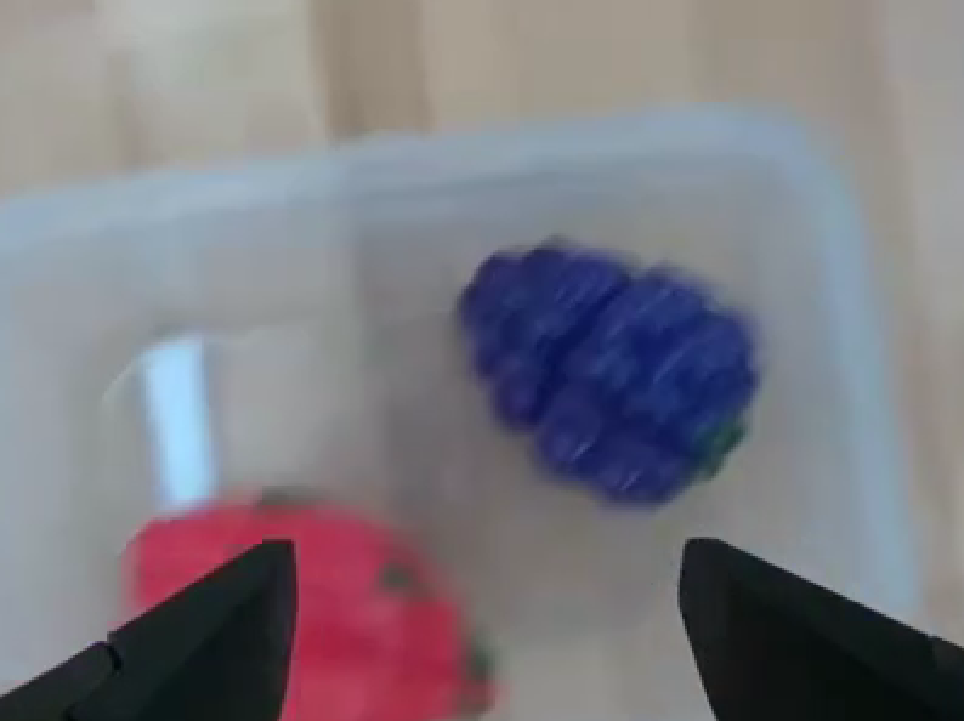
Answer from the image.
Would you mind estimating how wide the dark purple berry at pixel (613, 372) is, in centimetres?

5.9

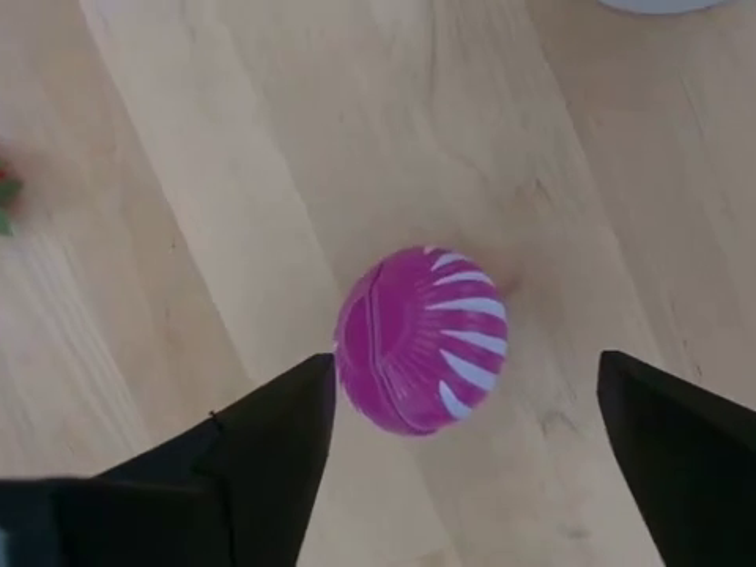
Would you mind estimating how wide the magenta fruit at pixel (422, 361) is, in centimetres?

5.3

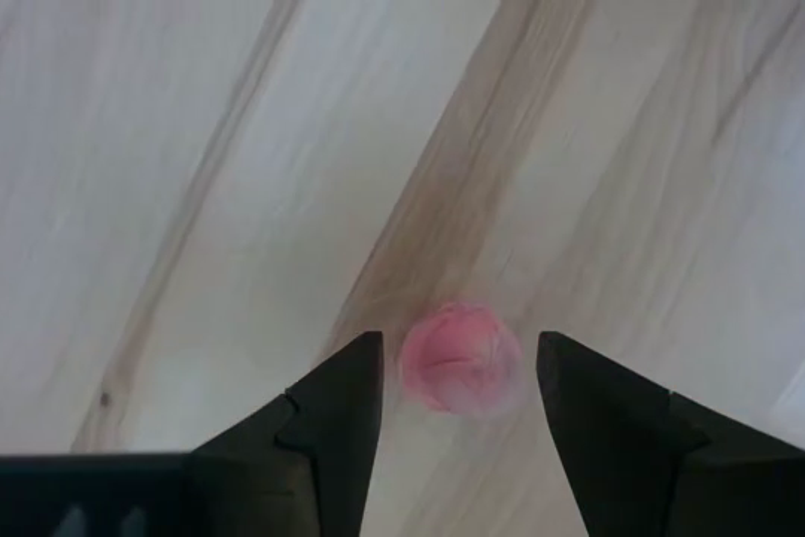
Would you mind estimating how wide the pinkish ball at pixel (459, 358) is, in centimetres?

3.3

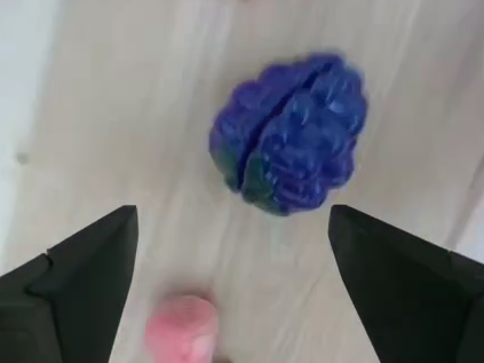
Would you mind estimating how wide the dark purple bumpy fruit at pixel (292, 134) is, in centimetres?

5.8

